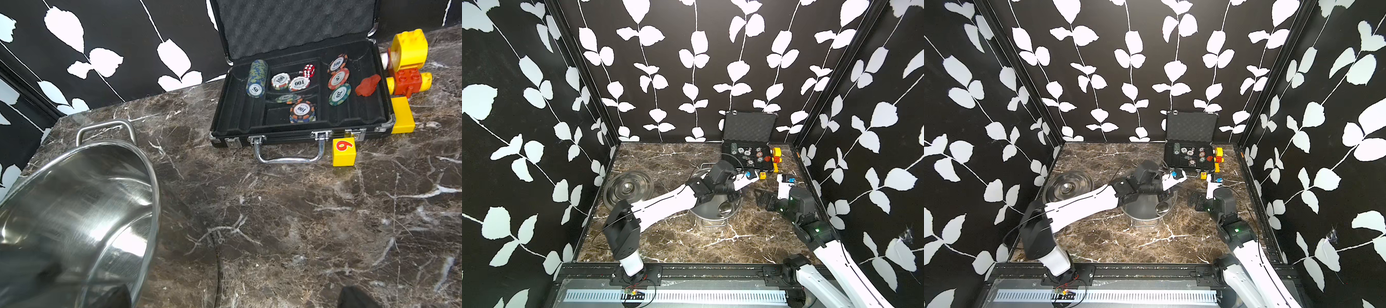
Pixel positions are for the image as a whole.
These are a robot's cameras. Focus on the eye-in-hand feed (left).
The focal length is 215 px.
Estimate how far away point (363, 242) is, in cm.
26.4
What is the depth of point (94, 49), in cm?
56.3
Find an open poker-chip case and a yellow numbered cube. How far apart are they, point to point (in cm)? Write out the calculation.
Open poker-chip case: at (299, 101), depth: about 37.1 cm
Yellow numbered cube: at (344, 151), depth: about 29.4 cm
Gap across the image: about 9.5 cm
Depth gap = 37.1 - 29.4 = 7.7 cm
Straight-line distance = sqrt(gap across the image^2 + depth gap^2) = sqrt(9.5^2 + 7.7^2) = 12.2 cm
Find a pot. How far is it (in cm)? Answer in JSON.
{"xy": [78, 207], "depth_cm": 30.8}
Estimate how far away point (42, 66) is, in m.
0.62
